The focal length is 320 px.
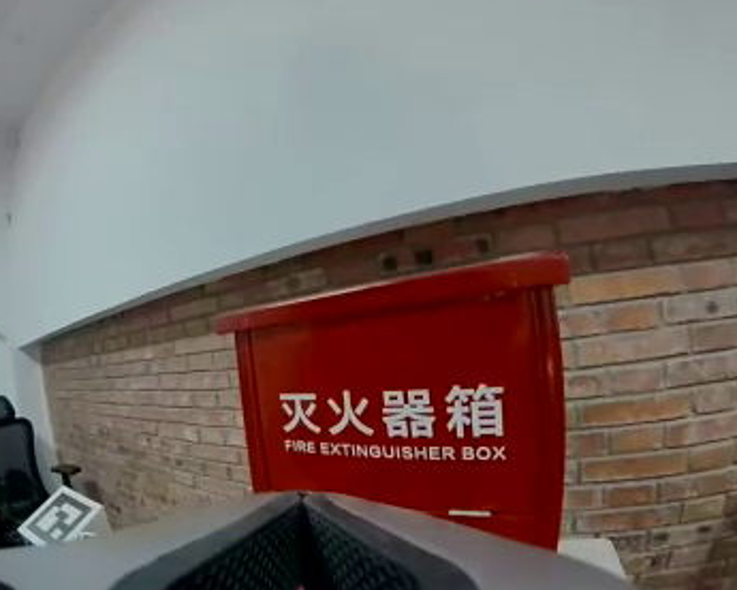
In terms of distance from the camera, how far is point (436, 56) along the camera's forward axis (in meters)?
0.568

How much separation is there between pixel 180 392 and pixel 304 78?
0.990 metres

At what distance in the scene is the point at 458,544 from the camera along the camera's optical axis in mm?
70

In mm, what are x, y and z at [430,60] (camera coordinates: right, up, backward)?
(132, 449, -572)

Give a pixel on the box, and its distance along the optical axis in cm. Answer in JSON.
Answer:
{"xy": [402, 392], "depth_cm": 28.4}

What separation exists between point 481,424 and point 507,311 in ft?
0.316

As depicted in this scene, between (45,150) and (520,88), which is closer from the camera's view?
(520,88)

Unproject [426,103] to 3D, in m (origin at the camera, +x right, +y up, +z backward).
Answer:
(0.114, 0.352, -0.571)

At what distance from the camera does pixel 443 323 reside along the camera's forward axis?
0.276 m

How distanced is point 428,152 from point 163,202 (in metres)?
0.716

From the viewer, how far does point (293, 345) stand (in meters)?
0.326

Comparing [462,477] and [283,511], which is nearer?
[283,511]

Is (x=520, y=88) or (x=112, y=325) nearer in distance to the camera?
(x=520, y=88)

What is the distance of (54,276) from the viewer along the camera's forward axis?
1.068 m

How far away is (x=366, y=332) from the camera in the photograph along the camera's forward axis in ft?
0.981

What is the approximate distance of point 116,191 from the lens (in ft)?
2.934

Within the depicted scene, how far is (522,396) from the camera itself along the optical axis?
0.252m

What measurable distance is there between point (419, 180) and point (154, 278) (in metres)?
0.737
